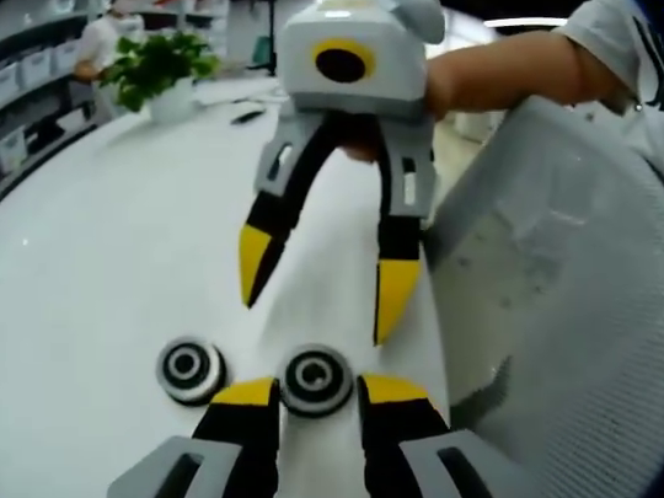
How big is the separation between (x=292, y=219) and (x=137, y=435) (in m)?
0.171

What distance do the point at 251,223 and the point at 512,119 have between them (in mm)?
242

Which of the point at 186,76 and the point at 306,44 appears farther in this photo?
the point at 186,76

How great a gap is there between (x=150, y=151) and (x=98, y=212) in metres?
0.220

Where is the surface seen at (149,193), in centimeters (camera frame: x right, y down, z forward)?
(-24.8, -7.9, 28.9)

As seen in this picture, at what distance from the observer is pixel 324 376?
12.9 cm

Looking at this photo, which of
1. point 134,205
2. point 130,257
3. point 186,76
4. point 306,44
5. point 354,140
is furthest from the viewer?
point 186,76

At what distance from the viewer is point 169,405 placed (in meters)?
0.114

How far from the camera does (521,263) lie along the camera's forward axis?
0.535 ft

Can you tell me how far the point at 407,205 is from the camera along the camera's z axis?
130 millimetres

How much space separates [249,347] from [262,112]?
62.1 centimetres

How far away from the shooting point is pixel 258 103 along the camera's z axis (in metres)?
0.706

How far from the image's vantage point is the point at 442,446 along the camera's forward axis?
0.165 feet

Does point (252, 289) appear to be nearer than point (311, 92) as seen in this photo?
No

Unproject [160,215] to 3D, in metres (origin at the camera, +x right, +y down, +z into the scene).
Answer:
(-0.195, -0.040, 0.251)

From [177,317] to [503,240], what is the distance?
0.265 m

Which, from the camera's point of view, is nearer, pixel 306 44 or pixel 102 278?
pixel 306 44

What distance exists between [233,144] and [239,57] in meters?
4.590

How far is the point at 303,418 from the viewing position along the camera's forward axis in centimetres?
12.4

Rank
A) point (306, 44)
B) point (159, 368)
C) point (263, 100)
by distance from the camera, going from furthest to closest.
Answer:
point (263, 100) → point (159, 368) → point (306, 44)

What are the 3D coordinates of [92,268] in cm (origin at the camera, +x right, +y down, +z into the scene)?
(-24.3, 1.8, 18.3)

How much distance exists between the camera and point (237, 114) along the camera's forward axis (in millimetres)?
600

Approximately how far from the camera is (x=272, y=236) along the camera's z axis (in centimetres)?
14.3
